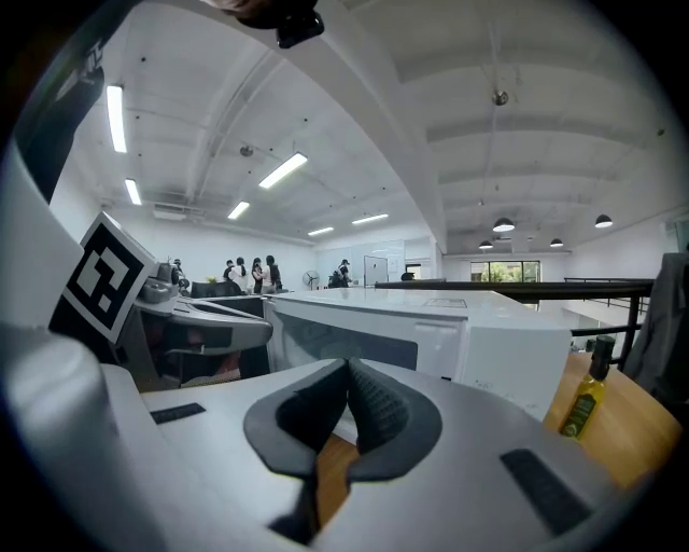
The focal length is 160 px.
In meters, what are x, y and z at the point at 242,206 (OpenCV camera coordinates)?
(-2.667, -1.797, 3.534)

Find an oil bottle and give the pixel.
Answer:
[581, 400]

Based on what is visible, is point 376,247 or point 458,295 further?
point 376,247

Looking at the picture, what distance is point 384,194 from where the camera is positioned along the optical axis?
4530 mm

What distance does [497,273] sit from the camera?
4530 millimetres

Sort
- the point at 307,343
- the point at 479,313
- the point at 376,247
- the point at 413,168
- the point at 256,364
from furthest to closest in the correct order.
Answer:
1. the point at 376,247
2. the point at 413,168
3. the point at 307,343
4. the point at 256,364
5. the point at 479,313

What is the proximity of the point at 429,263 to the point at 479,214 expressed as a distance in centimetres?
248.8

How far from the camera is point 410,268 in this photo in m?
5.468

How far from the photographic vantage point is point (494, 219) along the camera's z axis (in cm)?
437.9

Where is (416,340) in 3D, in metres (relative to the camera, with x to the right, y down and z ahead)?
(0.068, 0.063, 0.150)

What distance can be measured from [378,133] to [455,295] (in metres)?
1.459

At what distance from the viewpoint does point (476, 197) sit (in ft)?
12.376

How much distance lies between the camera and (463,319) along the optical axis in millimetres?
124

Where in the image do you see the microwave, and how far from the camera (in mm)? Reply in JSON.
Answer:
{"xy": [451, 333], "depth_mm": 129}

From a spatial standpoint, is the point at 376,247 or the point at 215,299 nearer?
the point at 215,299

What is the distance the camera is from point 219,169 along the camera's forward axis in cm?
277.3

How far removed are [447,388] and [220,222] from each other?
6224 millimetres

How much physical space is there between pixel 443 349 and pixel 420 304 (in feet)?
0.226

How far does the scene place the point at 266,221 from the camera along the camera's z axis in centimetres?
541.7
